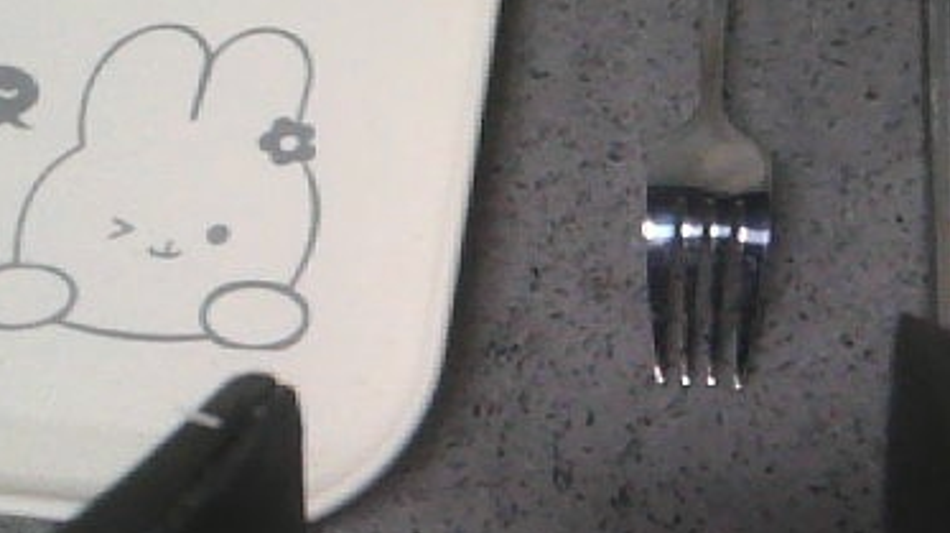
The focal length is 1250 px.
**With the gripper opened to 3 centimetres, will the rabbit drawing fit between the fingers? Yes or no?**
No.

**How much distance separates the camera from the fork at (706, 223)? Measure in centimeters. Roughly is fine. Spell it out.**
Twenty-five centimetres.

